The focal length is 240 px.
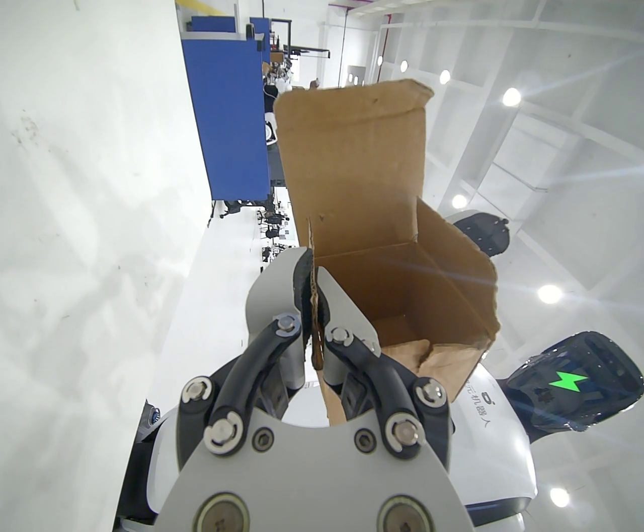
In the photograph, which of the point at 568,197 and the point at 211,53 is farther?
the point at 568,197

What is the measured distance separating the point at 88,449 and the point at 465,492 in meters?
0.450

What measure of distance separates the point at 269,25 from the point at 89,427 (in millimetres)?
3208

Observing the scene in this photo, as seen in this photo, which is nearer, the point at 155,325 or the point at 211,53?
the point at 155,325

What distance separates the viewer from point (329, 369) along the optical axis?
0.295 ft

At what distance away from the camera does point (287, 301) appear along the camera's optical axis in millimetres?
101

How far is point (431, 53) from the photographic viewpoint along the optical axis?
4896mm

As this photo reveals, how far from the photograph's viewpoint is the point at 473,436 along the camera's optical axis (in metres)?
0.329

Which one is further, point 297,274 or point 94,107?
point 94,107

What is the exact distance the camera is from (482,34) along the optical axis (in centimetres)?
370.6

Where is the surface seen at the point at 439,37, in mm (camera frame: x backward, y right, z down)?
(-4581, 2604, -4841)

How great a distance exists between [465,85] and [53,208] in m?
6.148

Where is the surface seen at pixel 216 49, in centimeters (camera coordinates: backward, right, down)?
(-76.2, -32.6, -74.8)

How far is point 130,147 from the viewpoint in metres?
0.266

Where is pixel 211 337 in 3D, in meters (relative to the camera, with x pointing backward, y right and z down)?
(-3.075, -1.321, 0.847)

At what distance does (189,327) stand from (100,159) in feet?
8.463

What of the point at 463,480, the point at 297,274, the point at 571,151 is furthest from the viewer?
the point at 571,151

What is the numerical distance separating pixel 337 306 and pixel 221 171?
1.152 metres

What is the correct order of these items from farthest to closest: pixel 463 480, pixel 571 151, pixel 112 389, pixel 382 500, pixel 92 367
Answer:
pixel 571 151 → pixel 463 480 → pixel 112 389 → pixel 92 367 → pixel 382 500

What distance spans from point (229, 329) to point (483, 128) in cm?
551.4

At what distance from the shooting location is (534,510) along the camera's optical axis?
3.595 m

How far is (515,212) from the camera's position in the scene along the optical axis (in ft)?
12.503

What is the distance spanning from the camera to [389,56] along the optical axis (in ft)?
20.333
